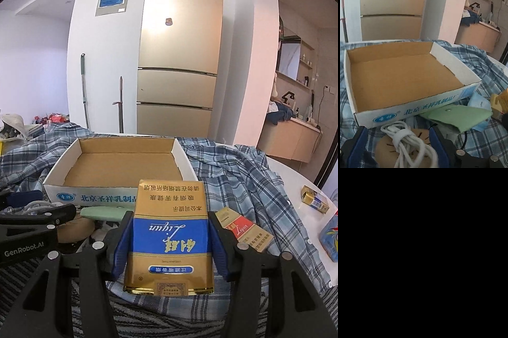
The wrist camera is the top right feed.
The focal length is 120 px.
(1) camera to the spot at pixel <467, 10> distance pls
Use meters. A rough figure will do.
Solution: 1.17 meters
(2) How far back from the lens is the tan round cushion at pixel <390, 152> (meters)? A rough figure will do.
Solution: 0.10 meters
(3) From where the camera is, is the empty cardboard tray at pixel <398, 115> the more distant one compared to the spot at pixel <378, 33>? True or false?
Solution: false
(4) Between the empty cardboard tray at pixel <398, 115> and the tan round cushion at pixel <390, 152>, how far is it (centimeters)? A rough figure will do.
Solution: 6 centimeters
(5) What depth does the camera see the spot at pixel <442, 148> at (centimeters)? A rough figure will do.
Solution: 8 centimeters
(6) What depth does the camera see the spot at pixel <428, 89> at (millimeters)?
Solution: 239 millimeters
